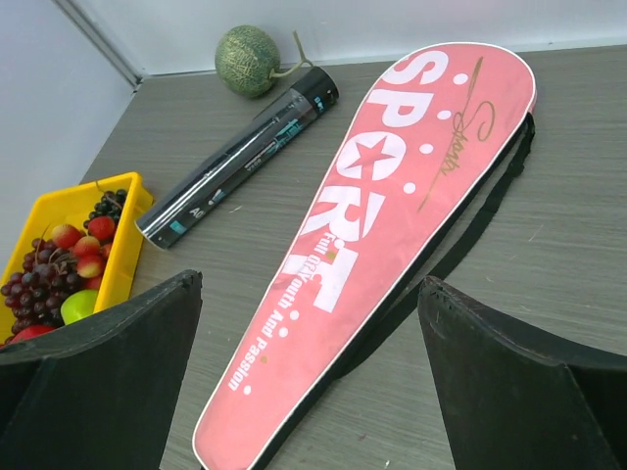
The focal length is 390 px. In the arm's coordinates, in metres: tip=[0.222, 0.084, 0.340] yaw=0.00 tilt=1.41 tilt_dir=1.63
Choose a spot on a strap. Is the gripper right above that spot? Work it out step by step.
Strap: pixel (402, 310)
Spot straight below the gripper: (414, 394)
Offset right in the image ≈ -0.003 m
Offset up in the image ≈ 0.094 m
Image right, in the arm's axes = (cos(yaw), sin(yaw)) = (cos(0.00), sin(0.00)) = (1.000, 0.000)
Image up, in the arm's axes = (-sin(yaw), cos(yaw)) = (0.000, 1.000)
Move = offset right · image right + offset up · image up = -0.003 · (1.000, 0.000) + 0.094 · (0.000, 1.000) = (-0.003, 0.094) m
Target = tip + move = (0.222, 0.084) + (-0.003, 0.094) = (0.219, 0.178) m
Distance to move = √((-0.003)² + 0.094²) = 0.094 m
Lined up (within 0.02 m)? 0.094 ≥ 0.02, so no
